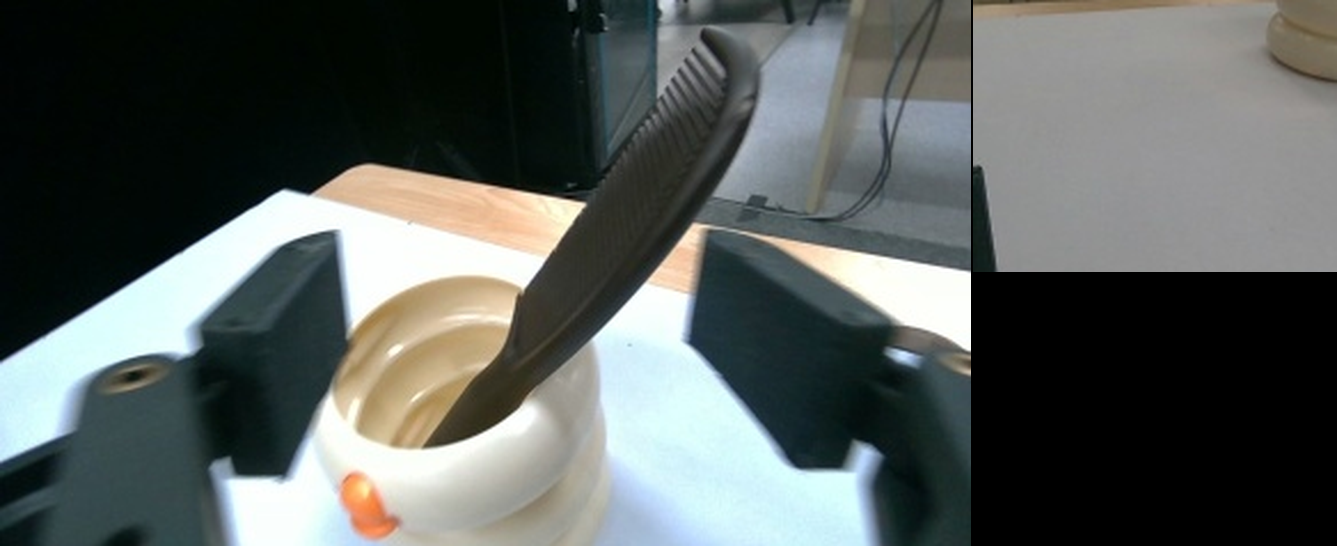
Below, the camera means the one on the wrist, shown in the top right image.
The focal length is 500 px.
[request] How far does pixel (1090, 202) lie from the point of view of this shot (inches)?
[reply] about 8.9 inches
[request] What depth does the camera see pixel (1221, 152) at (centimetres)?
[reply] about 27.6 centimetres
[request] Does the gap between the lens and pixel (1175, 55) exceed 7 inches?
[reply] yes
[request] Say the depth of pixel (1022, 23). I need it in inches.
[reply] about 16.7 inches
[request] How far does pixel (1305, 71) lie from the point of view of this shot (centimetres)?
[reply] about 38.0 centimetres
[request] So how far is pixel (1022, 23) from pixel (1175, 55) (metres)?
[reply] about 0.132 metres
